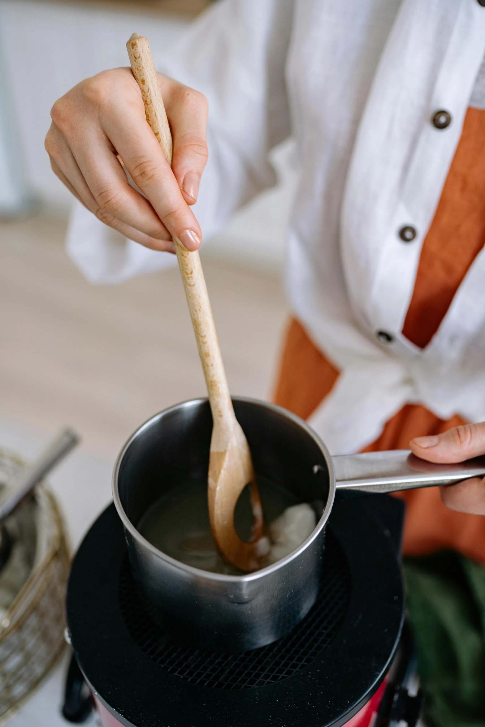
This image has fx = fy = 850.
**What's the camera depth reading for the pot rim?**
513mm

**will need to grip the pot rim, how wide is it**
135mm

